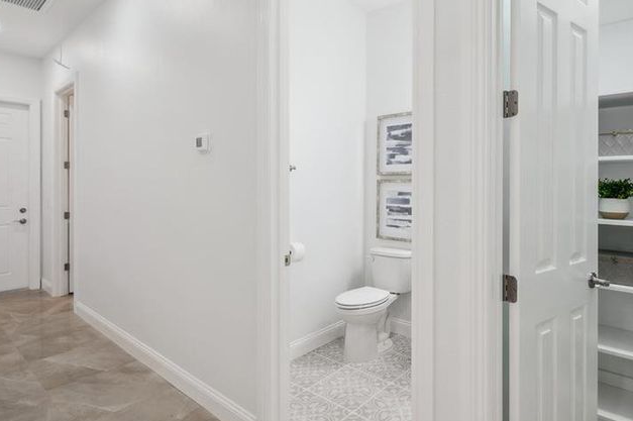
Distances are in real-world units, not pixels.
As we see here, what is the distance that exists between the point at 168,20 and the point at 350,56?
1.41 meters

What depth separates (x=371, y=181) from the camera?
3461mm

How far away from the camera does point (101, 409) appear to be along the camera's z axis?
2.48 meters

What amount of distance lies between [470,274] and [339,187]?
2.19 meters

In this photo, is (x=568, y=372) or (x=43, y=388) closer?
(x=568, y=372)

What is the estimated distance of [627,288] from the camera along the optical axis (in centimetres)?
185

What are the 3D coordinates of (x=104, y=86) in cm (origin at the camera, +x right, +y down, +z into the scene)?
(-169, -102, 346)

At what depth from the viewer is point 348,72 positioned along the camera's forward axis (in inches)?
130

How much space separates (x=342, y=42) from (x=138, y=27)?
58.5 inches

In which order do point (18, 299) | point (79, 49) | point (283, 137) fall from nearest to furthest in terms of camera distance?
point (283, 137), point (79, 49), point (18, 299)

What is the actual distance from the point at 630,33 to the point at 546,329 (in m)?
1.80

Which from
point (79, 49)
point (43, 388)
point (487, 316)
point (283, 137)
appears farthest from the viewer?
point (79, 49)

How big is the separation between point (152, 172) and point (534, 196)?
2398 mm

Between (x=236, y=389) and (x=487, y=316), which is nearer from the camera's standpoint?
(x=487, y=316)

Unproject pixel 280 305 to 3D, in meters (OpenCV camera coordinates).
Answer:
(-0.16, 0.44, 1.97)

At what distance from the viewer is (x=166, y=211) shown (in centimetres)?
271

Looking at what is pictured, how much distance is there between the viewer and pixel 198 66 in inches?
92.4

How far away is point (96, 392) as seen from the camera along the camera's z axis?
2686 millimetres

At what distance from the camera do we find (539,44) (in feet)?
3.92

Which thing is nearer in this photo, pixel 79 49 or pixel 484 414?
pixel 484 414

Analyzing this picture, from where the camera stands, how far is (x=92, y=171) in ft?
12.3

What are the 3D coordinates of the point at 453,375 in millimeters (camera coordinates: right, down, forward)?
(425, 499, 1242)

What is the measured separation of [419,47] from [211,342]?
1888 mm
